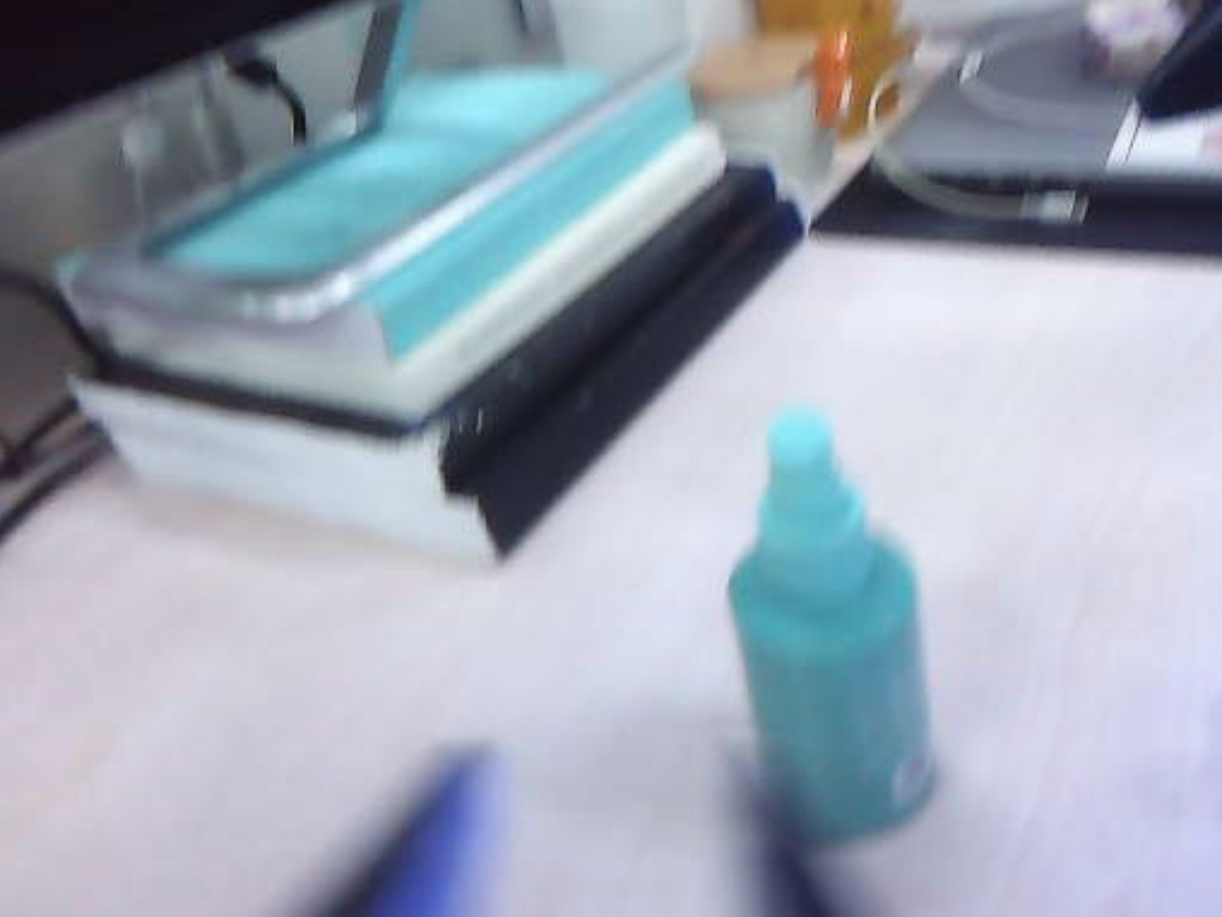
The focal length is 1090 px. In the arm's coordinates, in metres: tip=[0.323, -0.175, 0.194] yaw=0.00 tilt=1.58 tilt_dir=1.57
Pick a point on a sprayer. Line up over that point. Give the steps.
Sprayer: at (833, 641)
Spot straight below the gripper: below the picture
Error right in the picture ≈ 0.012 m
Error up in the picture ≈ 0.122 m
Picture right, in the arm's axes = (cos(yaw), sin(yaw)) = (cos(0.00), sin(0.00)) = (1.000, 0.000)
Picture up, in the arm's axes = (-sin(yaw), cos(yaw)) = (0.000, 1.000)
Move = error right * picture right + error up * picture up = 0.012 * (1.000, 0.000) + 0.122 * (0.000, 1.000) = (0.012, 0.122) m
New position = tip + move = (0.323, -0.175) + (0.012, 0.122) = (0.335, -0.053) m
Length of the move = sqrt(0.012^2 + 0.122^2) = 0.123 m
Lined up before moving (within 0.02 m)? 0.123 >= 0.02, so no
